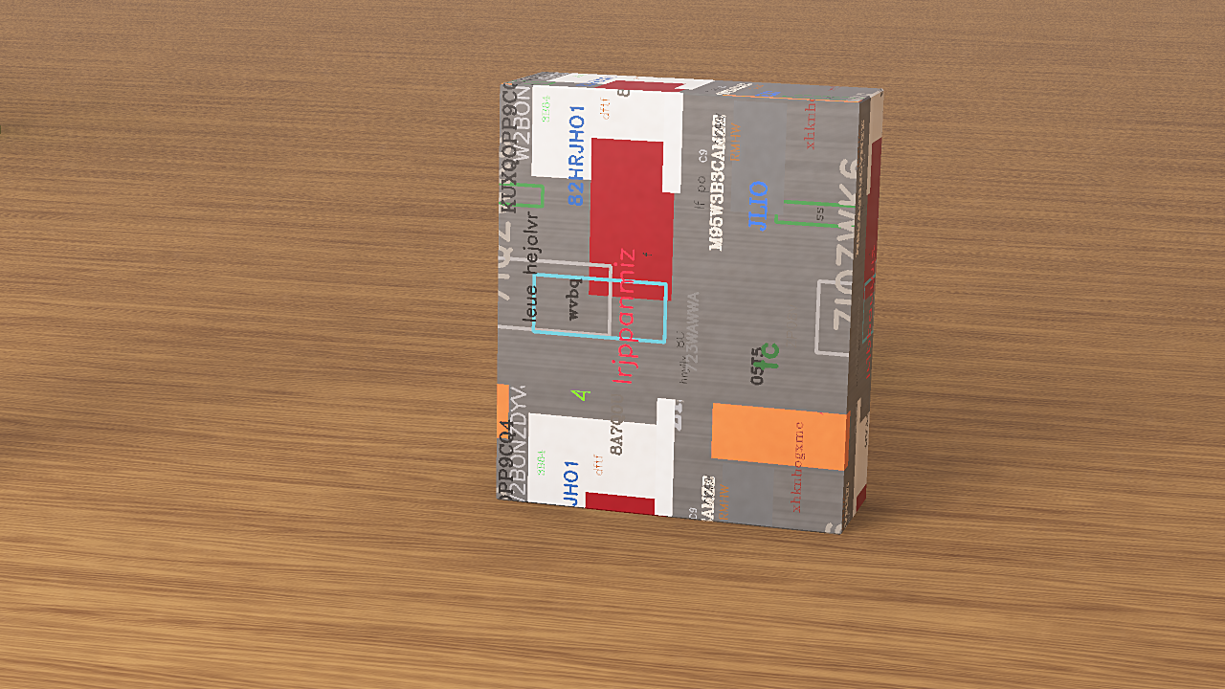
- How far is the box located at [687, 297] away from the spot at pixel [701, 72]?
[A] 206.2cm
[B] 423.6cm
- A
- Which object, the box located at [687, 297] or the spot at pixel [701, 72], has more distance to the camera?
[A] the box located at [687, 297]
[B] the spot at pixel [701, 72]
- B
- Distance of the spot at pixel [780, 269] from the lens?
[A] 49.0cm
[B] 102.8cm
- B
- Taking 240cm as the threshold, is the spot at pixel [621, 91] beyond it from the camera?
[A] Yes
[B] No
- B
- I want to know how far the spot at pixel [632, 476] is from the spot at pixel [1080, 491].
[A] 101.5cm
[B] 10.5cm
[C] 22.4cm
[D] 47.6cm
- C
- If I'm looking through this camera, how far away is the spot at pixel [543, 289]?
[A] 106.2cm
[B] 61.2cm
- A
